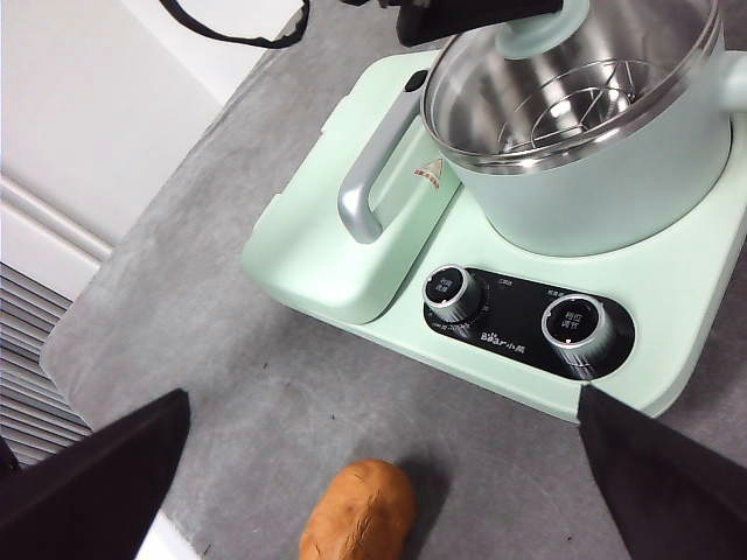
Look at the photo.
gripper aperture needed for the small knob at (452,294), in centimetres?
I'd estimate 3.8 centimetres.
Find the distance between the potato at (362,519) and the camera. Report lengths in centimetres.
30.7 centimetres or so.
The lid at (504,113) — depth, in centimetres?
Depth: 33.6 centimetres.
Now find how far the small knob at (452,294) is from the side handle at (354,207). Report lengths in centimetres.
Estimated: 9.1 centimetres.
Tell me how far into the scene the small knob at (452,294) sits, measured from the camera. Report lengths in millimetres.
It's roughly 323 millimetres from the lens.
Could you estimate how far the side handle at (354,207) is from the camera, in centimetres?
35.5 centimetres from the camera.
